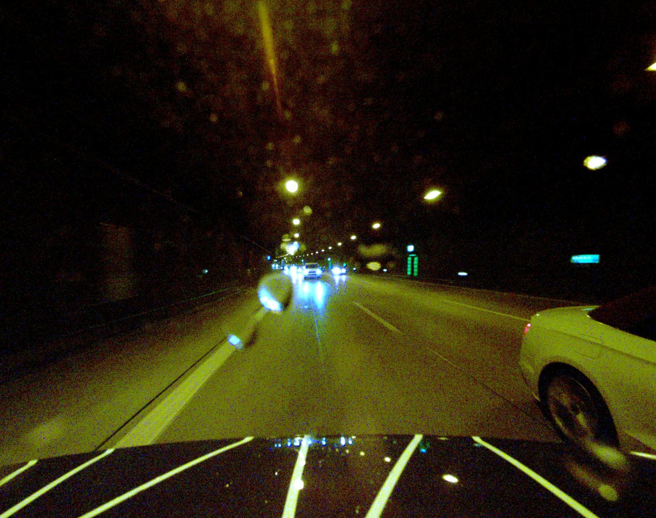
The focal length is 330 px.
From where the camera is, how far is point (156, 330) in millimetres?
8836

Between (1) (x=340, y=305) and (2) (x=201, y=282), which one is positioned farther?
(2) (x=201, y=282)

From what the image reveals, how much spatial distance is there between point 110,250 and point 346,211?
47.8 ft

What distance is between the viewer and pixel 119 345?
7124mm

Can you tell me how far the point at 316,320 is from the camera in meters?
9.98

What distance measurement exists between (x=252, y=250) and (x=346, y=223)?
34.9 ft

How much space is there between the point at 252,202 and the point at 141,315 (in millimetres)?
9196

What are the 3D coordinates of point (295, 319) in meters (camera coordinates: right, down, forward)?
(-1.05, 1.91, 10.37)

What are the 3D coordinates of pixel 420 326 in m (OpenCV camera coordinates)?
(2.43, 1.77, 8.72)

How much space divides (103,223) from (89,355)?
12.0ft

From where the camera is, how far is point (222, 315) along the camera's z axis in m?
11.5

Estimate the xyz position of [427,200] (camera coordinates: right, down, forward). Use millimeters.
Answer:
(5189, -3034, 17651)

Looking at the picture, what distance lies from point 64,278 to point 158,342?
7.94 feet

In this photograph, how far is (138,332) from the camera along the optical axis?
8148 millimetres

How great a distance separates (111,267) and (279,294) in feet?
38.8

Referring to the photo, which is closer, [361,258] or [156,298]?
[156,298]

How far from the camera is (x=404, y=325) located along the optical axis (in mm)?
8876

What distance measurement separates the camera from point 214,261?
60.5 feet

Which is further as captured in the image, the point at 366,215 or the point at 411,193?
the point at 366,215

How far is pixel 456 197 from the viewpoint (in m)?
16.8

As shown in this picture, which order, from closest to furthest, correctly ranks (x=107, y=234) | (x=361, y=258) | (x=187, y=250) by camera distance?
(x=107, y=234)
(x=187, y=250)
(x=361, y=258)

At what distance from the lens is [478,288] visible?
19.0m

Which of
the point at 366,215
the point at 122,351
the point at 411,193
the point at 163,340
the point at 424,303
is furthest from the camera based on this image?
the point at 366,215
